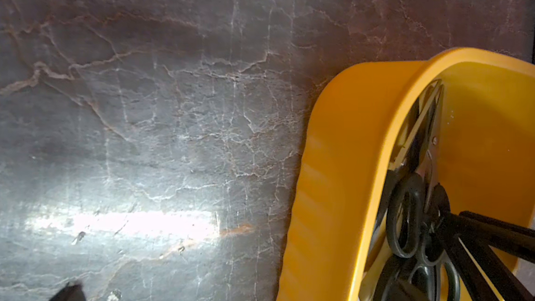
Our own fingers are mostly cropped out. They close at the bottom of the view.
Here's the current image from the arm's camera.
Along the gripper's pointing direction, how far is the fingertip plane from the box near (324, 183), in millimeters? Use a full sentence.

The along-axis distance from the fingertips to the box near (324, 183) works out to 68mm.

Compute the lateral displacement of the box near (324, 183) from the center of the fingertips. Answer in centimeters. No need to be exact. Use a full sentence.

I need to move sideways to line up with the box near (324, 183), and the move is 5cm to the right.

